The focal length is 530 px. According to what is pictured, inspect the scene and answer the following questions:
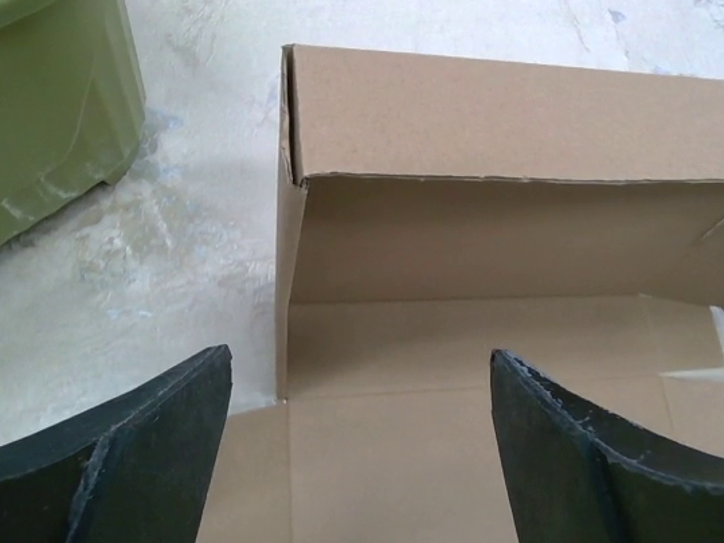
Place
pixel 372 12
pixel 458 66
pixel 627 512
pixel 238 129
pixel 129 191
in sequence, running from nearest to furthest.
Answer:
pixel 627 512, pixel 458 66, pixel 129 191, pixel 238 129, pixel 372 12

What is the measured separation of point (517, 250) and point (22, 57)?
237 mm

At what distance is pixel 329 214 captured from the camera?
0.231 meters

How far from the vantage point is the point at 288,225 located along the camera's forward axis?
0.540 feet

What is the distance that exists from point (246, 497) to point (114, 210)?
188mm

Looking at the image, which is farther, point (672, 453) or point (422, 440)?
point (422, 440)

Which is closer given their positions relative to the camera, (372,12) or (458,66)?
(458,66)

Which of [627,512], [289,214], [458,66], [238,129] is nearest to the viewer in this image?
[627,512]

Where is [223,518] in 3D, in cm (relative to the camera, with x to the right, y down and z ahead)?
(-7.2, 12.9, 27.6)

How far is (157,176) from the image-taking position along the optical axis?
0.339 metres

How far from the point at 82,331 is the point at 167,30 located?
0.222 meters

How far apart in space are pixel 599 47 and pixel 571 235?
0.885 feet

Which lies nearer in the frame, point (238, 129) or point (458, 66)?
point (458, 66)

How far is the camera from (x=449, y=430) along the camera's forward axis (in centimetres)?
31.0

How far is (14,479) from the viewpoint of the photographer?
6.4 cm

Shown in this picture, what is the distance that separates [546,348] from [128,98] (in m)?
0.289

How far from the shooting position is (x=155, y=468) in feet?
0.327

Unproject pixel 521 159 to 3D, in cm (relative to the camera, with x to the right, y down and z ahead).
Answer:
(4.9, -3.4, 15.8)

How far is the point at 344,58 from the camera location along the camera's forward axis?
17.4 centimetres

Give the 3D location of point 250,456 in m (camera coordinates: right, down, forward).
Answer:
(-0.061, 0.101, 0.288)

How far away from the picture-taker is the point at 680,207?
26.3 centimetres

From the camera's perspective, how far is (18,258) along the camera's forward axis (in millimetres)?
307

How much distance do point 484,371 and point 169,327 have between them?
19.1cm
